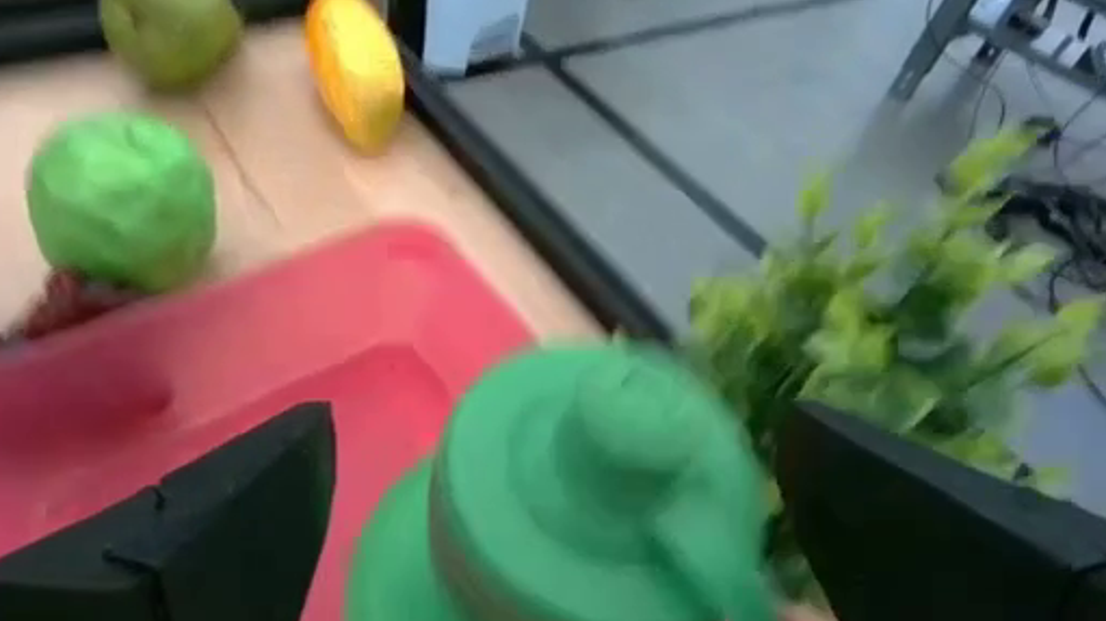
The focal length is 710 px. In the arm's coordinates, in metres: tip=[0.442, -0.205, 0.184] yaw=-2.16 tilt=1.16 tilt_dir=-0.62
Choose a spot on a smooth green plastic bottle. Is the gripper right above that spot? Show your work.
Smooth green plastic bottle: pixel (581, 531)
Where the gripper would land: (553, 427)
Gap right in the image ≈ 0.001 m
Gap up in the image ≈ -0.022 m
Image right, in the arm's axes = (cos(yaw), sin(yaw)) = (cos(-2.16), sin(-2.16)) = (-0.556, -0.831)
Image up, in the arm's axes = (-sin(yaw), cos(yaw)) = (0.831, -0.556)
Move = gap right * image right + gap up * image up = 0.001 * (-0.556, -0.831) + (-0.022) * (0.831, -0.556) = (-0.019, 0.011) m
Goal = tip + move = (0.442, -0.205) + (-0.019, 0.011) = (0.423, -0.194) m
Length of the move = sqrt((-0.019)^2 + 0.011^2) = 0.022 m
Lined up (within 0.02 m)? 0.022 >= 0.02, so no
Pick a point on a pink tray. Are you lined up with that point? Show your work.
Pink tray: pixel (224, 381)
Where the gripper would land: (553, 427)
Gap right in the image ≈ -0.103 m
Gap up in the image ≈ 0.116 m
Image right, in the arm's axes = (cos(yaw), sin(yaw)) = (cos(-2.16), sin(-2.16)) = (-0.556, -0.831)
Image up, in the arm's axes = (-sin(yaw), cos(yaw)) = (0.831, -0.556)
Move = gap right * image right + gap up * image up = -0.103 * (-0.556, -0.831) + 0.116 * (0.831, -0.556) = (0.154, 0.021) m
Goal = tip + move = (0.442, -0.205) + (0.154, 0.021) = (0.596, -0.184) m
Length of the move = sqrt(0.154^2 + 0.021^2) = 0.155 m
Lined up (within 0.02 m)? 0.155 >= 0.02, so no
